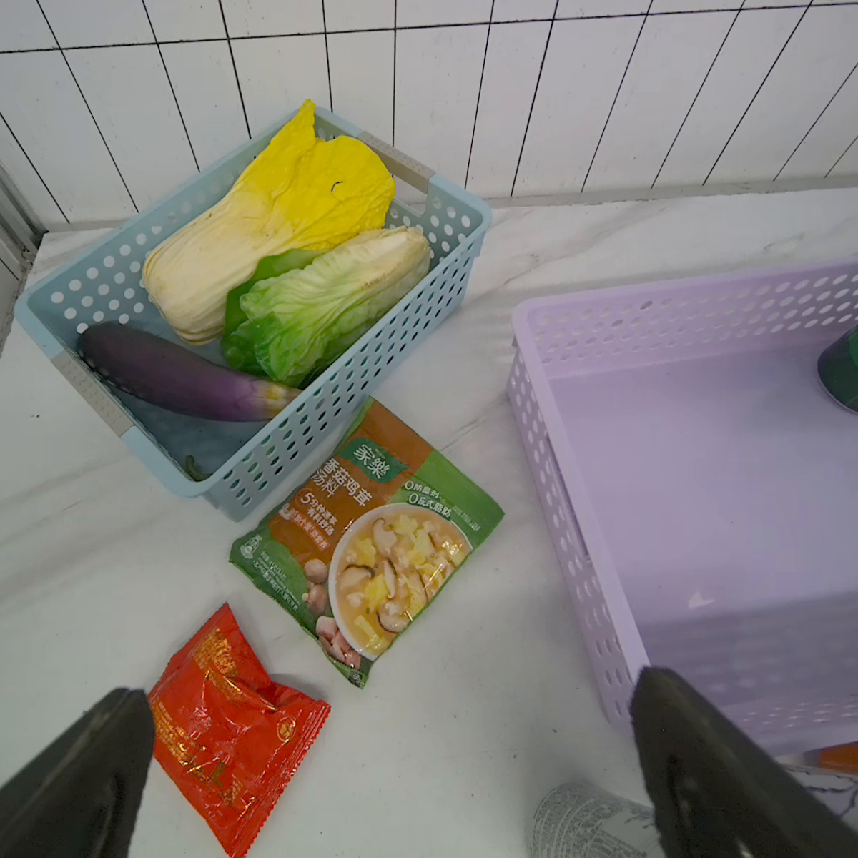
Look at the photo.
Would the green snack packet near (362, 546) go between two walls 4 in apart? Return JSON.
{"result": false}
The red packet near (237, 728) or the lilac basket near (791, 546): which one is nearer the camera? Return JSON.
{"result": "red packet"}
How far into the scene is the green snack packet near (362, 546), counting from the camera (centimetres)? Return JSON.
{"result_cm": 32.4}
